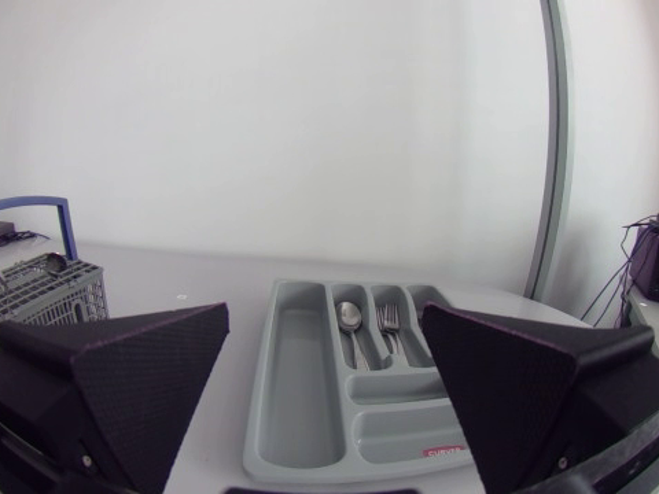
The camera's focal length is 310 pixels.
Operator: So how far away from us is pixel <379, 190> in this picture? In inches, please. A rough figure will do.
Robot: 31 in
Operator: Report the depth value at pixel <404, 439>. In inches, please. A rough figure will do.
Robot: 10 in
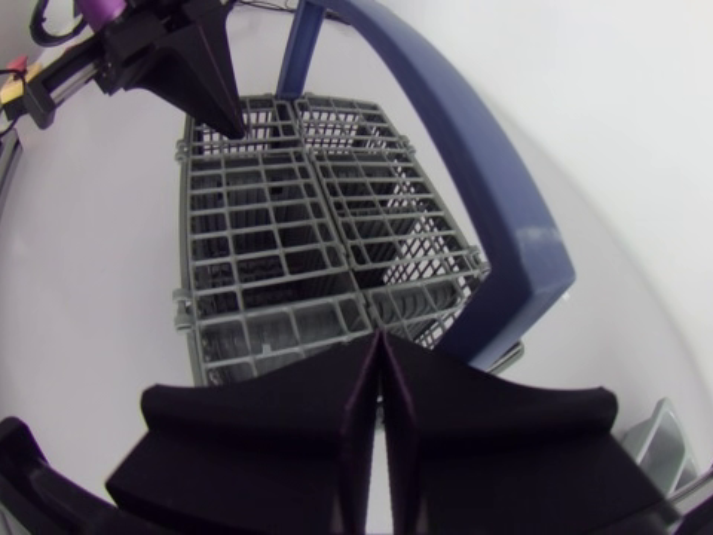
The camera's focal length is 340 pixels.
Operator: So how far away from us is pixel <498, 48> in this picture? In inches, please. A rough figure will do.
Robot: 23 in
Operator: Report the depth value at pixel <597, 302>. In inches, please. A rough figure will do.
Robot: 15 in
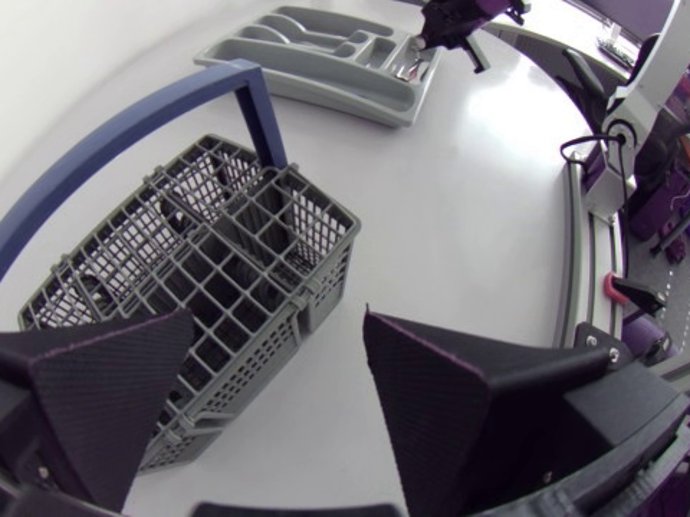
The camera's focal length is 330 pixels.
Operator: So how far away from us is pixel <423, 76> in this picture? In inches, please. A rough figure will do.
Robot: 19 in
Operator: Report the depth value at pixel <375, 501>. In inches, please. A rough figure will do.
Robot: 9 in
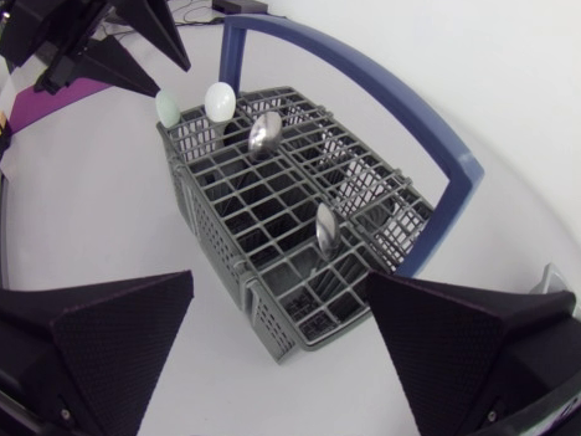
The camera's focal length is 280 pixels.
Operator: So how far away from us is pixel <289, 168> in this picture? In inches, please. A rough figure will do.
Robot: 8 in
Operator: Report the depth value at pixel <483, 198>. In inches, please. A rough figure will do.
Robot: 16 in
